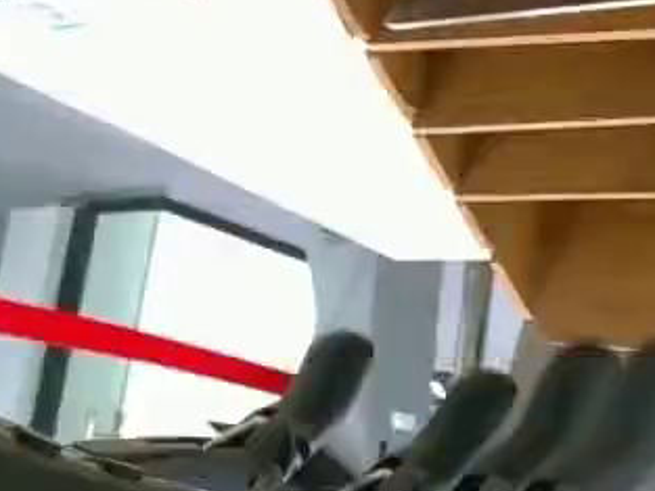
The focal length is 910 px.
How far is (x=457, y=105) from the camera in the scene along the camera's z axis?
0.217 m

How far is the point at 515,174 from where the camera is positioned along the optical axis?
229 millimetres

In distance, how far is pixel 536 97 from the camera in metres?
0.204

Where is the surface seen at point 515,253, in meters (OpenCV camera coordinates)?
(0.055, 0.002, 0.261)

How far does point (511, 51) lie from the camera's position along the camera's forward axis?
214mm

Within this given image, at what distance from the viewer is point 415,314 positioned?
1582 millimetres

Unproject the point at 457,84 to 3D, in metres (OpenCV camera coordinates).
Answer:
(0.032, -0.039, 0.220)

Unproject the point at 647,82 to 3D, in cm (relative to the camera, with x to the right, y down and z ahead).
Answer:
(6.9, -3.6, 19.0)

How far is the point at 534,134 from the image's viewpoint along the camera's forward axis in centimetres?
23.0

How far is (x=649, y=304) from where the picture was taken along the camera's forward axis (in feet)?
0.811

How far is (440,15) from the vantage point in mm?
146

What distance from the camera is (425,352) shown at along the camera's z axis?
62.64 inches
